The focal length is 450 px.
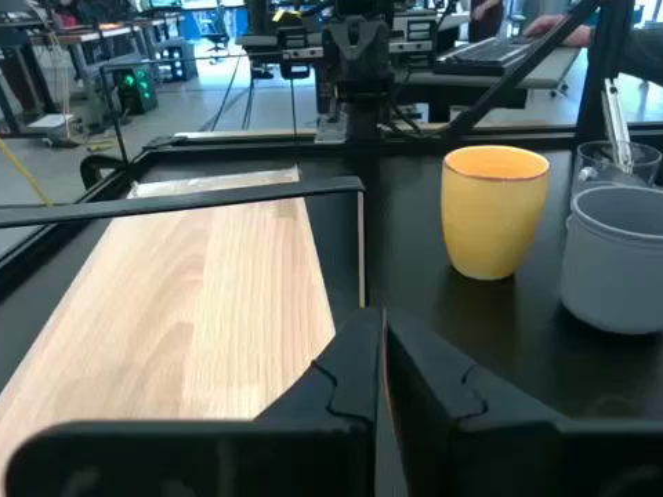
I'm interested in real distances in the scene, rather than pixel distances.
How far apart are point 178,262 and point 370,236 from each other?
208 millimetres

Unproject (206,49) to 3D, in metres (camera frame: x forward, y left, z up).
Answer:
(4.790, 1.334, 2.131)

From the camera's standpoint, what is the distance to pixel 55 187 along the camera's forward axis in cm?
298.0

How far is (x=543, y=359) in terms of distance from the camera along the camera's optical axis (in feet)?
1.050

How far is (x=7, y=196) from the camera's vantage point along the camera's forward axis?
2.863m

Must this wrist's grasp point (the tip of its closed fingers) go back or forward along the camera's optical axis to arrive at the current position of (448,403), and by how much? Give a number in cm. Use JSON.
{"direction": "back", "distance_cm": 4.7}

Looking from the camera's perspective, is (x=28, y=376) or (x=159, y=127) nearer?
(x=28, y=376)

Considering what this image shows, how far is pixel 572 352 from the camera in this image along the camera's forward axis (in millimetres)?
324

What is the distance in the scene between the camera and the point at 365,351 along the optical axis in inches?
3.13

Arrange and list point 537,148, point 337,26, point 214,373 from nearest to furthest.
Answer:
1. point 214,373
2. point 337,26
3. point 537,148

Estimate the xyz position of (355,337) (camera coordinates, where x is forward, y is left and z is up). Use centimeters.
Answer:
(8.6, -0.5, -1.7)

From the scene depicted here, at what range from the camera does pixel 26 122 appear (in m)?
3.956

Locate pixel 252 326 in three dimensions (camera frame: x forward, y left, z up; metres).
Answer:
(0.292, 0.052, -0.051)

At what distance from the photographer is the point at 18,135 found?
12.626 ft

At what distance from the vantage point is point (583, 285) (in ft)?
1.083

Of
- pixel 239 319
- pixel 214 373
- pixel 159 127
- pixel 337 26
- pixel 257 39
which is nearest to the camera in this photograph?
pixel 214 373

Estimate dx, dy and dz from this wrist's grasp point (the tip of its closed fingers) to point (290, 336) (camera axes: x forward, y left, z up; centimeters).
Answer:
(17.1, 3.7, -3.5)

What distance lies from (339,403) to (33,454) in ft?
0.118

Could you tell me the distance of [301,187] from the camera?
0.478 ft

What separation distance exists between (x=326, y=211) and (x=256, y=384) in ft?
1.052

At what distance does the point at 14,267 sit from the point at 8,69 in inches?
171.09

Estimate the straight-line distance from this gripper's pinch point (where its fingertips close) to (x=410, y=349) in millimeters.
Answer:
28

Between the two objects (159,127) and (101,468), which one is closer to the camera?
(101,468)

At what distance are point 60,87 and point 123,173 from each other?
4094 millimetres

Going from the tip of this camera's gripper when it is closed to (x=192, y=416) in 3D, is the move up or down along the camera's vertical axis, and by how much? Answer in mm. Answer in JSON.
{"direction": "down", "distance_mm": 68}

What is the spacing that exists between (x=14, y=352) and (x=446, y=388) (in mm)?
397
